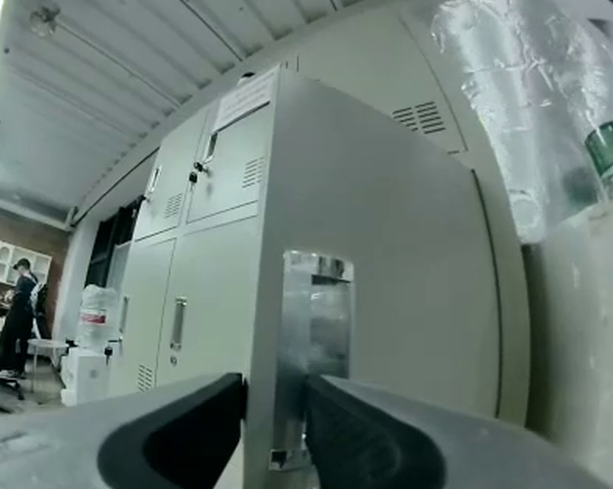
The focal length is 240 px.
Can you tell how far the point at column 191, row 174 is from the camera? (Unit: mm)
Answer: 503
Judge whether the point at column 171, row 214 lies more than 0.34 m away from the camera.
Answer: Yes.
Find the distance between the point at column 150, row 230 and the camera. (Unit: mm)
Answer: 603
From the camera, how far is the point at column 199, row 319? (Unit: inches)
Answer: 15.8
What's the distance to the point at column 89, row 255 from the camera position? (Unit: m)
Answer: 2.921
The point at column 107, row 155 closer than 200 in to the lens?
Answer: Yes.
